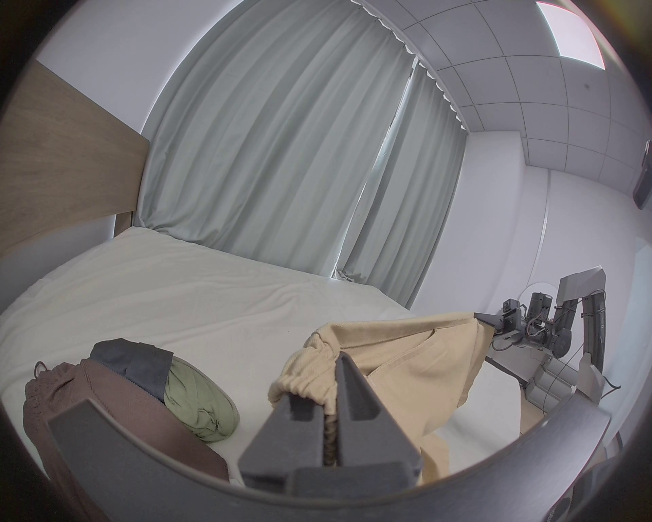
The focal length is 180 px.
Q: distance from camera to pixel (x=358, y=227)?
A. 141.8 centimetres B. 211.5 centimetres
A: A
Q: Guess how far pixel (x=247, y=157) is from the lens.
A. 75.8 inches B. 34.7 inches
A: B
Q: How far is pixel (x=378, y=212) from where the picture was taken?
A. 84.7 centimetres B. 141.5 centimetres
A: B
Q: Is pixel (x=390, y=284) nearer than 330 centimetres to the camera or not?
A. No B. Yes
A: B
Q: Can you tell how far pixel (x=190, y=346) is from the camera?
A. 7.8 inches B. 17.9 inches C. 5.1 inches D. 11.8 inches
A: D
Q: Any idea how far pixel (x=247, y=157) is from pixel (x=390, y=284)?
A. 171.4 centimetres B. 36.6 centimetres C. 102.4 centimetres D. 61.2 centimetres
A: A
